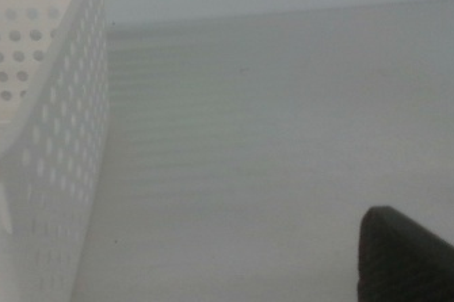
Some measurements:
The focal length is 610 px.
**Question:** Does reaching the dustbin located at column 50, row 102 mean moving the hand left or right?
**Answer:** Left

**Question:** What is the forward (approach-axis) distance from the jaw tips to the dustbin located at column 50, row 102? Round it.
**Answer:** 0.14 m

